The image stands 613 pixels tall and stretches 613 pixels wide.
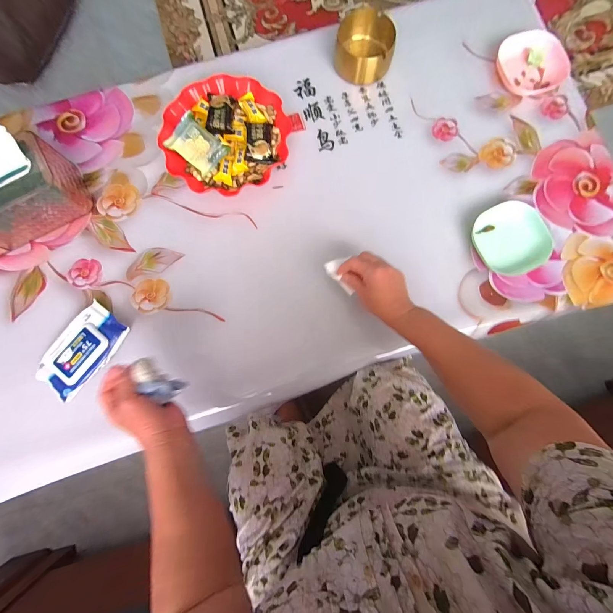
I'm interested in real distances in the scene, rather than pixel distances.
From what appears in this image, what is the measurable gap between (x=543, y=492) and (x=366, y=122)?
24.28 inches

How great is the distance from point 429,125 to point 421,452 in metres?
0.601

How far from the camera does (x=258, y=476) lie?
1.366ft

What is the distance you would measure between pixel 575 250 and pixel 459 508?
535 millimetres

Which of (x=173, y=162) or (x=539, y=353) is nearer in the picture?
(x=173, y=162)

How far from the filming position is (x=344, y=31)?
525mm

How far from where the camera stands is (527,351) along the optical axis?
3.014ft

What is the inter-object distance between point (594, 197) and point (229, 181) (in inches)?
27.61

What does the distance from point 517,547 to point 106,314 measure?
610mm

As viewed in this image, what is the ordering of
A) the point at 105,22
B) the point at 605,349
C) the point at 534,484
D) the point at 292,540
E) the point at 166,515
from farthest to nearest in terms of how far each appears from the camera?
the point at 105,22 > the point at 605,349 > the point at 292,540 > the point at 166,515 > the point at 534,484

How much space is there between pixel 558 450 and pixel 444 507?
108 mm

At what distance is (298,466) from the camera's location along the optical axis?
1.464ft

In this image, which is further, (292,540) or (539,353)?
(539,353)

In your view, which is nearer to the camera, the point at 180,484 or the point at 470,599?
the point at 470,599

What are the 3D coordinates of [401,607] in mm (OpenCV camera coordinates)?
(67, 213, 194)

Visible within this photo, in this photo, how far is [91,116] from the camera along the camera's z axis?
1.817 feet

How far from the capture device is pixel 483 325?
1.647 ft

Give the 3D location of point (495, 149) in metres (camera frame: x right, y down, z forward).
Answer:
(0.375, -0.310, 0.542)

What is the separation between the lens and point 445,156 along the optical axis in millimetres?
539

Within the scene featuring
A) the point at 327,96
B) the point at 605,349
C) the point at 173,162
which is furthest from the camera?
the point at 605,349

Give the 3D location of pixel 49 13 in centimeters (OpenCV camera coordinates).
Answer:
(-92.0, -105.0, 97.8)

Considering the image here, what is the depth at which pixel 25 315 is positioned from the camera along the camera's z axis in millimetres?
500

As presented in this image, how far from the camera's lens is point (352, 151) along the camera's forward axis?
544 millimetres
